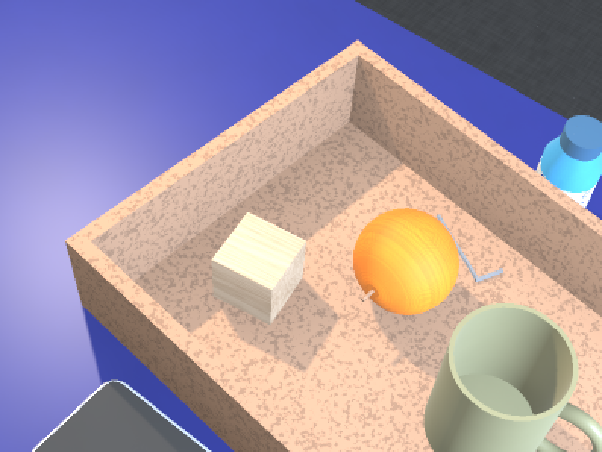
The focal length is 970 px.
Q1. The block located at [258, 267] — depth in inches? A rough figure will do. Answer in JSON.
A1. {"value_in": 25}

Q2. What's the depth of the spot at [341, 163] in this frame in inches? A rough figure will do. Answer in JSON.
A2. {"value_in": 29}

Q3. So how far away from us is the mug located at [511, 381] in this picture in inches? A rough figure will do. Answer in JSON.
A3. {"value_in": 25}

Q4. Tell me the distance from the viewpoint to the spot at [116, 226]. (Unit: inches) A rough figure will do. Answer in JSON.
A4. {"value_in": 24}

Q5. Give me the range from the camera to the spot at [337, 399]. (Unit: inches) A rough figure will do. Answer in JSON.
A5. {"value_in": 25}

Q6. Please verify whether the lens is less than 20 in from the spot at [337, 223]. Answer in JSON.
A6. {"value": false}

Q7. If I'm looking through this camera, how far away is the spot at [237, 270] in inches? A rough figure will do. Answer in JSON.
A7. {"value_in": 25}

Q8. Estimate depth: the spot at [176, 287]. (Unit: inches) A rough figure will do. Answer in JSON.
A8. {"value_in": 26}

